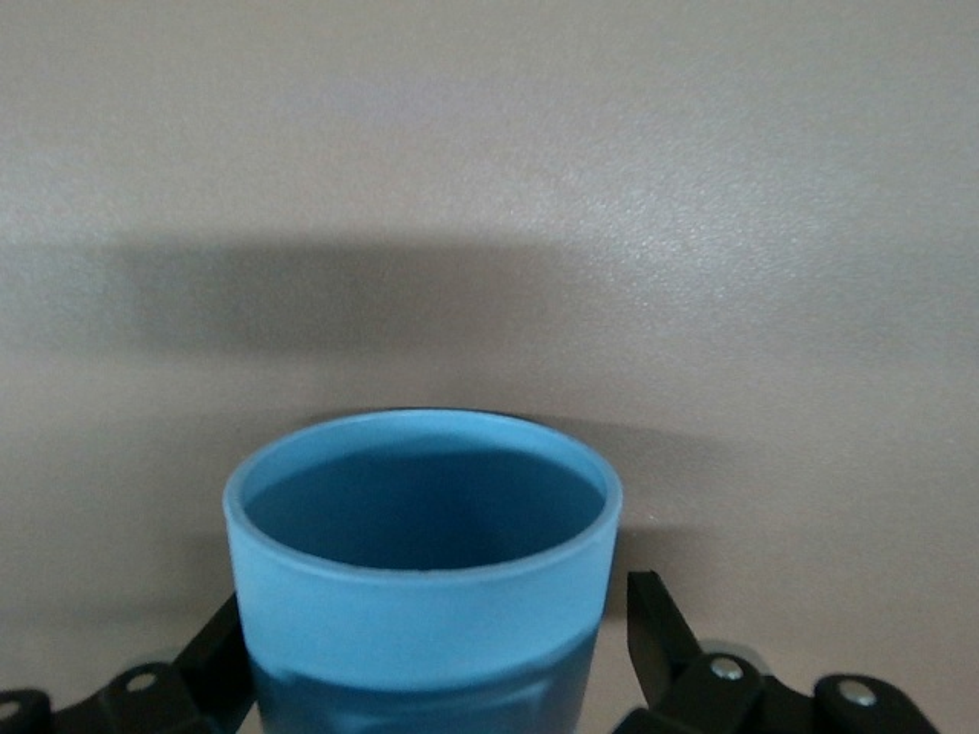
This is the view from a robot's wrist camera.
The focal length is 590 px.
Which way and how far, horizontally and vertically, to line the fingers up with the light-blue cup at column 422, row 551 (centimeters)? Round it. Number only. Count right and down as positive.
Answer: [-1, -1]
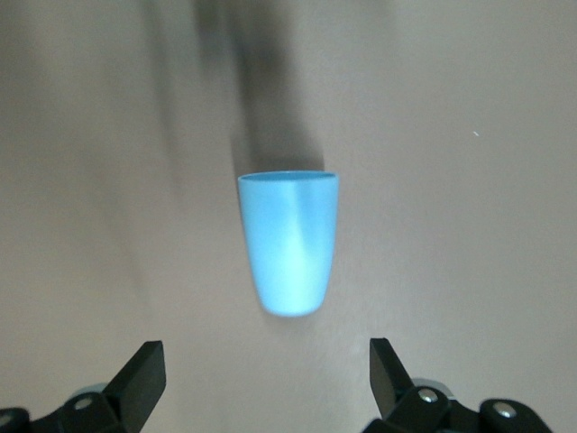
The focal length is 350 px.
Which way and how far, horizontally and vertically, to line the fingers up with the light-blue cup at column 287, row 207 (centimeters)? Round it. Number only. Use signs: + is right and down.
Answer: [1, -6]
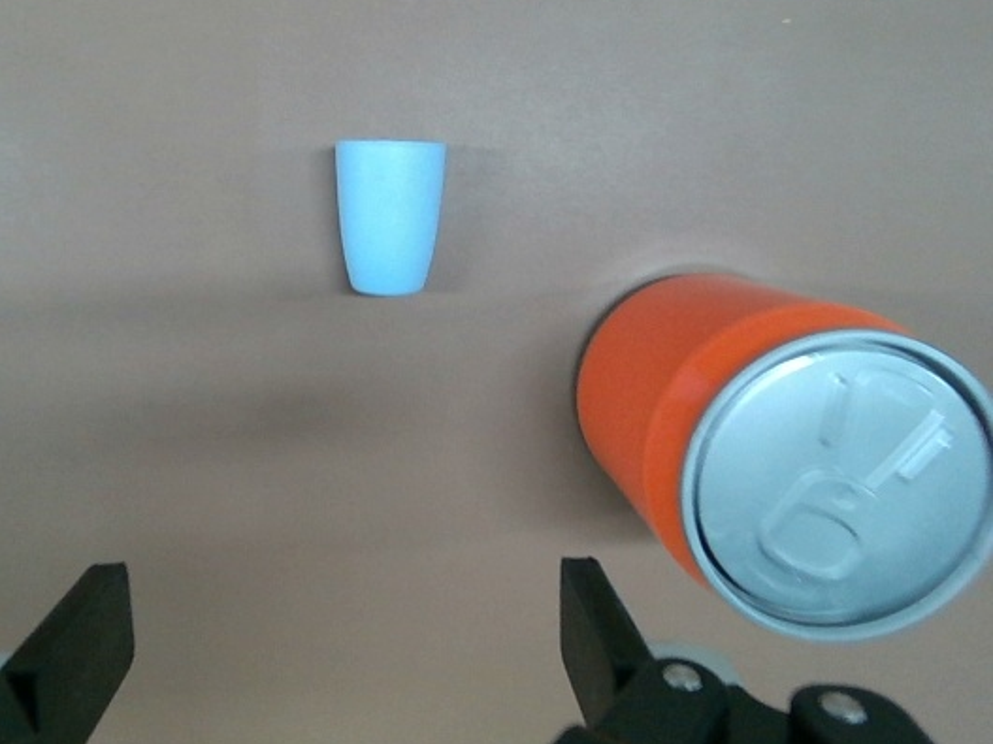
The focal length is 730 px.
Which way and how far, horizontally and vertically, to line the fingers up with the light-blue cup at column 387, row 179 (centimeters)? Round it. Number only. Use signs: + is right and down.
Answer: [1, -10]
